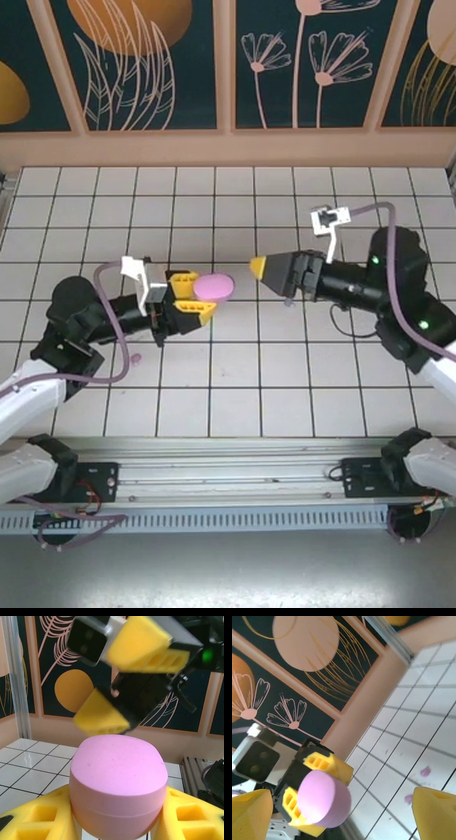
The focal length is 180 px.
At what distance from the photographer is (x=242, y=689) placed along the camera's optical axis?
2.123 feet

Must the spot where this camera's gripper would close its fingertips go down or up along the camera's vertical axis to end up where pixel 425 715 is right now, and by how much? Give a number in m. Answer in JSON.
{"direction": "up", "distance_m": 0.073}

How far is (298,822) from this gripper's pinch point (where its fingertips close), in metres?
0.101

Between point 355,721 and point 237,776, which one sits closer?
point 237,776

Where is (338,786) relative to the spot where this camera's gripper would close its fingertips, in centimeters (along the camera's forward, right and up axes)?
(5.3, -0.4, -1.1)

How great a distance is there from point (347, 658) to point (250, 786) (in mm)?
622

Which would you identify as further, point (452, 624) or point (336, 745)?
point (336, 745)

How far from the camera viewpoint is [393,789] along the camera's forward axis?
0.507 m

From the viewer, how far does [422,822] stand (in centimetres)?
8.4

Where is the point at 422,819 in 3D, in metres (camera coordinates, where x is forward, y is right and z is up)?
(0.084, 0.035, -0.041)

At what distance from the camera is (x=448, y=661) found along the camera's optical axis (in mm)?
623

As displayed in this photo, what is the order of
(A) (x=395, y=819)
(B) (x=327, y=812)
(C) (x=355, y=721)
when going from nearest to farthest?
(B) (x=327, y=812) < (A) (x=395, y=819) < (C) (x=355, y=721)

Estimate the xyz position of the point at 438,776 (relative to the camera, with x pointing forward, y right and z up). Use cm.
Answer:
(43.3, 21.9, -11.4)

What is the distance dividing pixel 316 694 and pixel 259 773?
583 millimetres

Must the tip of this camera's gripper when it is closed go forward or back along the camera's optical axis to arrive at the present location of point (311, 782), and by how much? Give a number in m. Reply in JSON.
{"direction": "forward", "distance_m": 0.071}

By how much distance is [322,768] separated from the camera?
0.196m

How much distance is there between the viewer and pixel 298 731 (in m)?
0.752

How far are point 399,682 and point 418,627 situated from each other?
0.214 m

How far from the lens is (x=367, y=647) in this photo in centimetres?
80.3

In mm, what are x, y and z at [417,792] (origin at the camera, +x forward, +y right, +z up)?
(88, 35, -31)

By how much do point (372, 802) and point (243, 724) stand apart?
0.527m

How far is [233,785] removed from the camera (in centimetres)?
68.4

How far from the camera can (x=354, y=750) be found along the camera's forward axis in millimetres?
760

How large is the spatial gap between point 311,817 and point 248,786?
0.887ft

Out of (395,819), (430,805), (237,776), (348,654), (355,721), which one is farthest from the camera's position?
(355,721)

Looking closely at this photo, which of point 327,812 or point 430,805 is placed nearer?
point 430,805

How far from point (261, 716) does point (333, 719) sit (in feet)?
0.949
